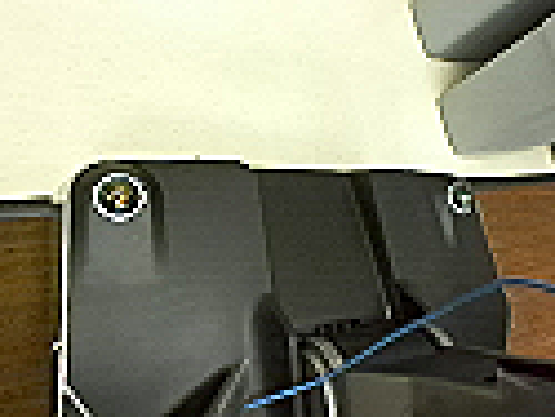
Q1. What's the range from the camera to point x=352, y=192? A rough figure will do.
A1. roughly 26 inches

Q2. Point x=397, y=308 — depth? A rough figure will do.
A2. roughly 23 inches

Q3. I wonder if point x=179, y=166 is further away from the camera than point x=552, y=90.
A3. no

